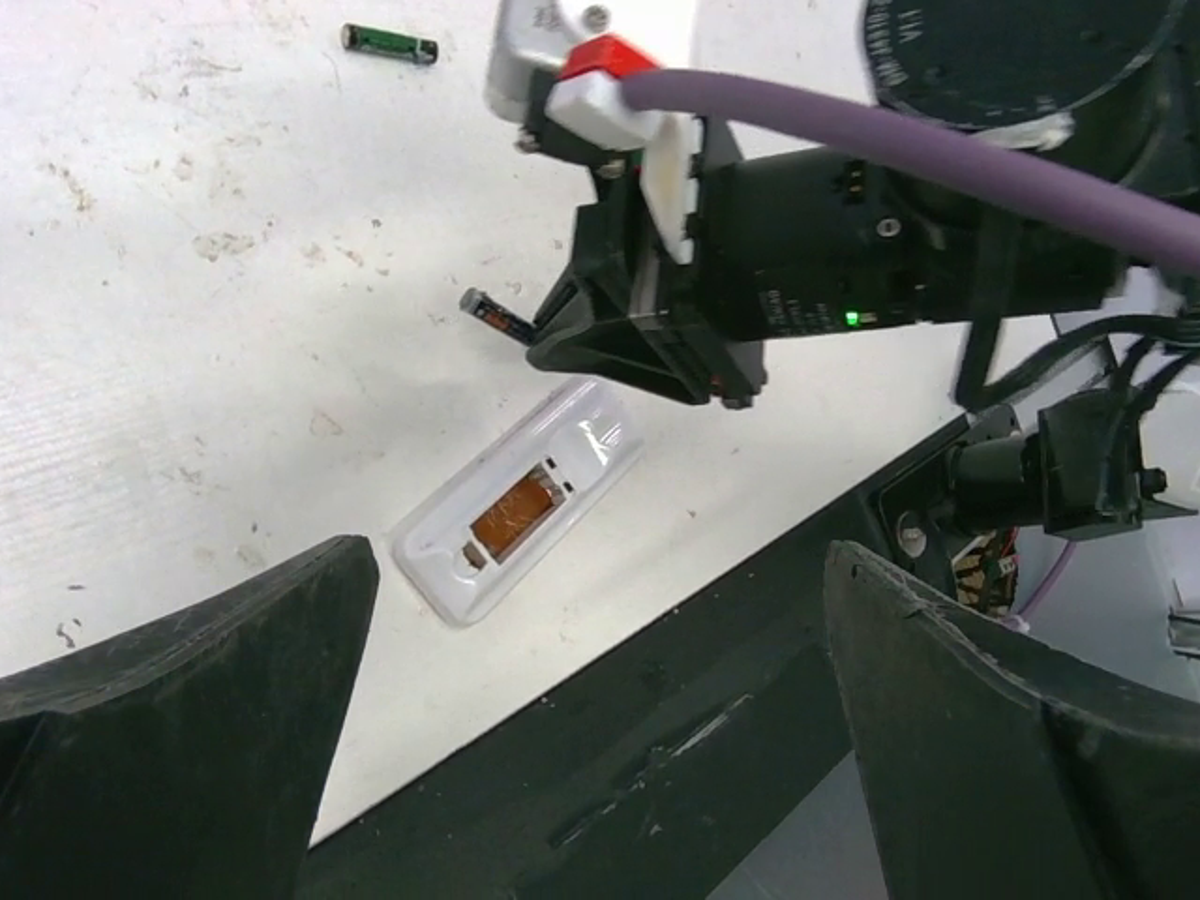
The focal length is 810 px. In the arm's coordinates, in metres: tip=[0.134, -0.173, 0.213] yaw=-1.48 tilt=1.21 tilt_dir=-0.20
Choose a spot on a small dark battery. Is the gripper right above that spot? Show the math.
Small dark battery: pixel (374, 42)
Going straight down, the gripper lands at: (291, 596)
Error right in the picture ≈ 0.009 m
Error up in the picture ≈ 0.247 m
Picture right, in the arm's axes = (cos(yaw), sin(yaw)) = (cos(-1.48), sin(-1.48)) = (0.091, -0.996)
Picture up, in the arm's axes = (-sin(yaw), cos(yaw)) = (0.996, 0.091)
Move = error right × picture right + error up × picture up = 0.009 × (0.091, -0.996) + 0.247 × (0.996, 0.091) = (0.247, 0.014) m
Goal = tip + move = (0.134, -0.173) + (0.247, 0.014) = (0.381, -0.159) m
Length of the move = √(0.247² + 0.014²) = 0.247 m
Lined up (within 0.02 m)? 0.247 ≥ 0.02, so no
